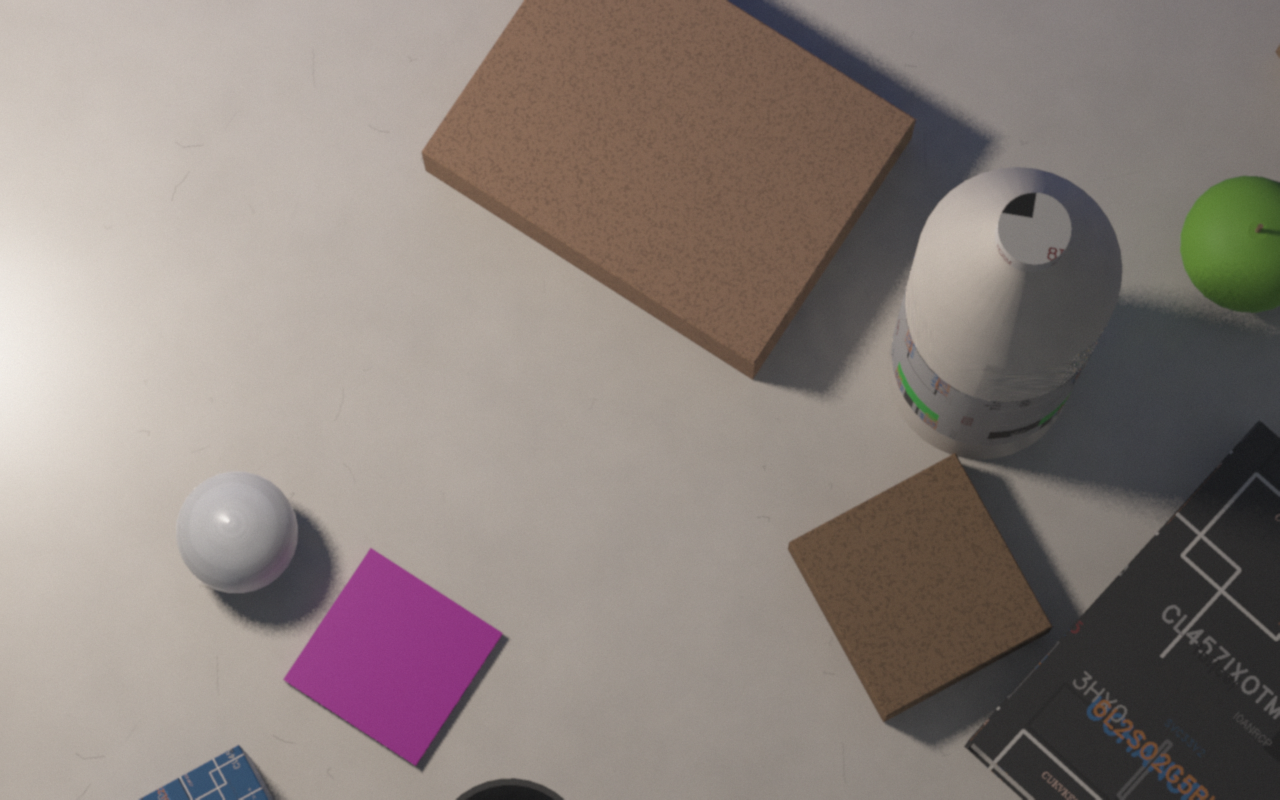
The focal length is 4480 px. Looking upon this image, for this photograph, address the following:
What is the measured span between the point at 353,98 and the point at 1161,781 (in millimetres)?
504

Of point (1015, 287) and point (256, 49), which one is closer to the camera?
point (1015, 287)

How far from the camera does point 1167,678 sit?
6.797ft

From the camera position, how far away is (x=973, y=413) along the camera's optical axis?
2.010 meters

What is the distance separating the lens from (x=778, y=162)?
210.8 centimetres

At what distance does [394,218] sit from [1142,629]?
0.406 meters

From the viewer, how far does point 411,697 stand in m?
2.100

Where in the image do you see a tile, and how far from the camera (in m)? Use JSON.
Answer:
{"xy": [393, 656], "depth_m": 2.103}

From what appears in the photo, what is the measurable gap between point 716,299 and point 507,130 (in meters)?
0.127

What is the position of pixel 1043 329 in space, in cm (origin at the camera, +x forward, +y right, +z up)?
(187.6, 16.9, 3.0)

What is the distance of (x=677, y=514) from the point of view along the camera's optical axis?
212.0cm

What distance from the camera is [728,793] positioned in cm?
209.7

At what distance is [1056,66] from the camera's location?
2158 millimetres

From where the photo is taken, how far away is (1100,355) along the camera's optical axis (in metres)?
2.133

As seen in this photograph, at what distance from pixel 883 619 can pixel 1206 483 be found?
0.536ft

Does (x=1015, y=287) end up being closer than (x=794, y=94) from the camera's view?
Yes

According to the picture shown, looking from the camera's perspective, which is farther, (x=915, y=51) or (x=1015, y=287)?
(x=915, y=51)

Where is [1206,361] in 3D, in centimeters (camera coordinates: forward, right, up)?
(213.2, 27.0, 1.8)
